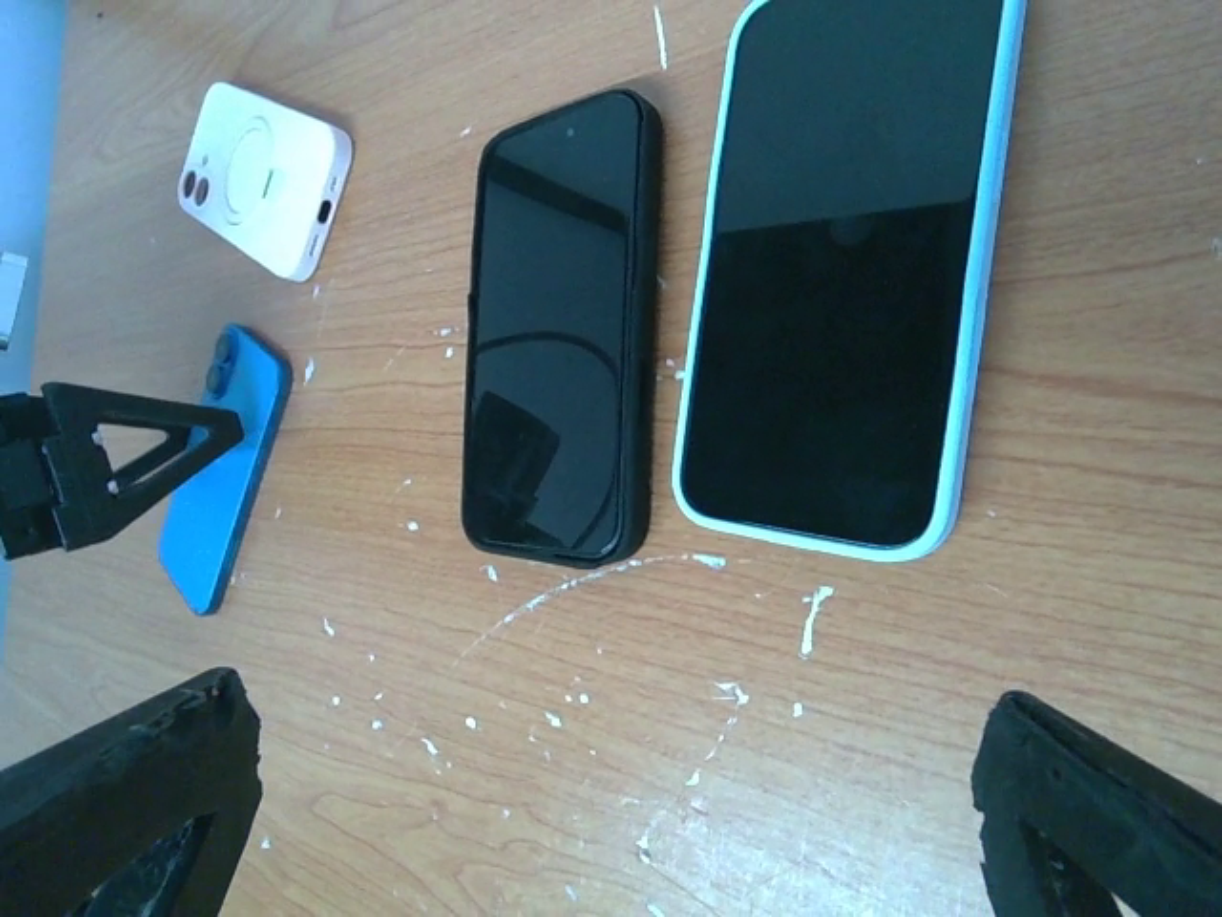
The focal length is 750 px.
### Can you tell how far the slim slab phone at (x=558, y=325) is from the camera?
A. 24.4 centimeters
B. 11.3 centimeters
A. 24.4 centimeters

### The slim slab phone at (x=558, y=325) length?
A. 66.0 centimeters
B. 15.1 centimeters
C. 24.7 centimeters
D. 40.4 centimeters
B. 15.1 centimeters

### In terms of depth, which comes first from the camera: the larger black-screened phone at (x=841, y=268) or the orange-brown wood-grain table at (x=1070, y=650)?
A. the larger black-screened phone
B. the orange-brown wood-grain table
B. the orange-brown wood-grain table

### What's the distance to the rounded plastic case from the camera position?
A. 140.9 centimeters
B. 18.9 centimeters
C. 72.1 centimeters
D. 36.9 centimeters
D. 36.9 centimeters

